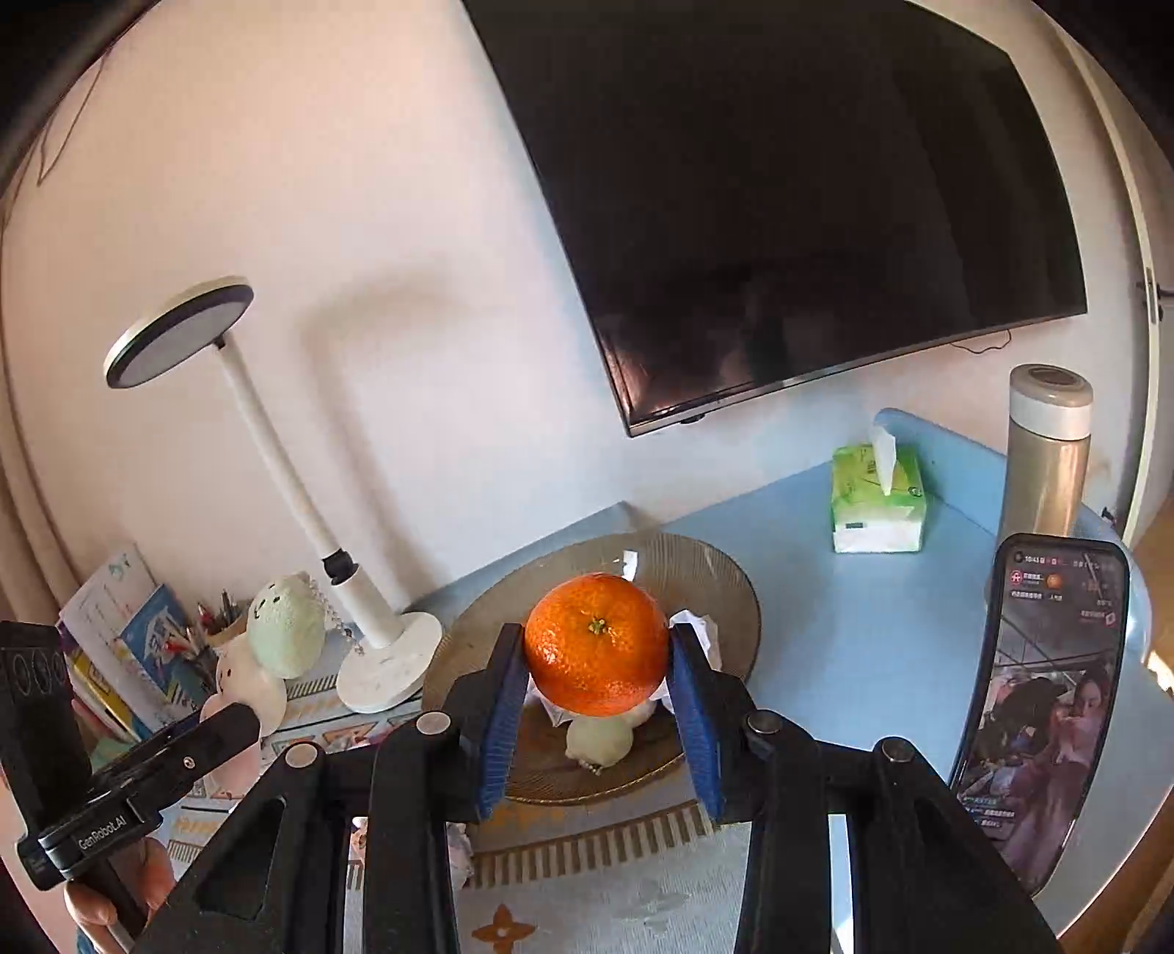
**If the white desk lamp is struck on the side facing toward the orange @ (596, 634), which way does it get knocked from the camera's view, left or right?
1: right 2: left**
2: left

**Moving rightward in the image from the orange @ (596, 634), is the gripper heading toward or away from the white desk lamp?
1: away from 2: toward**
1: away from

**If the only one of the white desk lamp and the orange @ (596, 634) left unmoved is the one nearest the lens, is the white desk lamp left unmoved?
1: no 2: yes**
1: no

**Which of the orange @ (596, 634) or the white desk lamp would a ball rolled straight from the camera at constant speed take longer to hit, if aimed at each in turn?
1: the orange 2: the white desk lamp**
2: the white desk lamp

